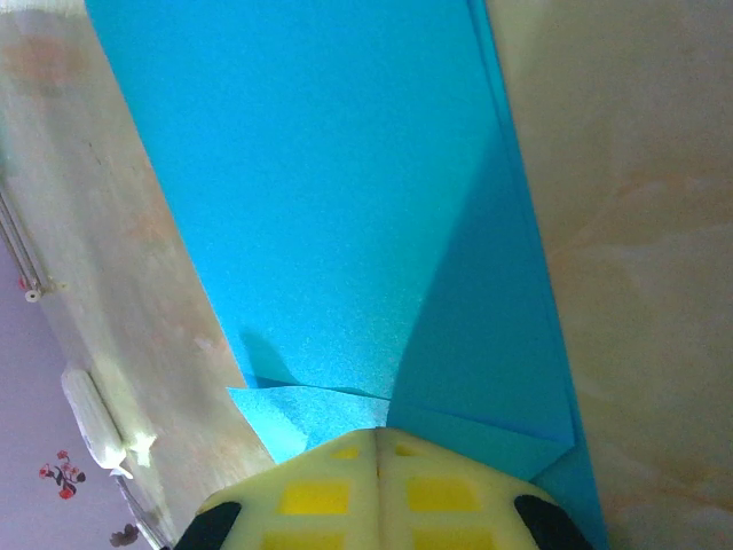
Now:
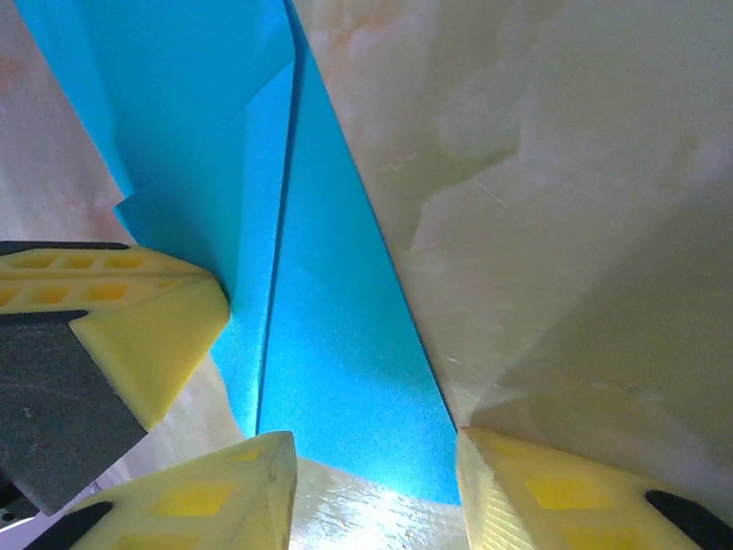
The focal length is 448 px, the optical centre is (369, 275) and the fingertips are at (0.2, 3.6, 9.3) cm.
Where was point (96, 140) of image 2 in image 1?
[221, 319]
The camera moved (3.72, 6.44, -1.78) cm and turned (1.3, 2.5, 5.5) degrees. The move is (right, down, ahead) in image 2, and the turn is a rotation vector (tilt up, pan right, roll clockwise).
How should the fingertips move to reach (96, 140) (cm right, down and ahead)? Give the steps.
Same point in image 1: (221, 319)
Lens distortion: small
Without the rotation = (221, 319) rotated by (-1.3, -2.5, -5.5) degrees = (204, 345)
Shift in y = 345 - 140 = 205 px
Pixels from centre = 345 - 275 = 70 px
Depth = (focal length * move down - pixels from centre * move ahead) / shift = (448 * 6.44 - 70 * (-1.78)) / 205 = (2885.12 - (-124.6)) / 205 = 3009.72 / 205 = 14.7 cm
Right of the camera ≈ -9.1 cm
Down from the camera ≈ -4.5 cm
From the fingertips = (right, down, depth) - fingertips = (-9.1, -4.5, 14.7) - (0.2, 3.6, 9.3) = (-9.3, -8.1, 5.4) cm
Between the fingers? no
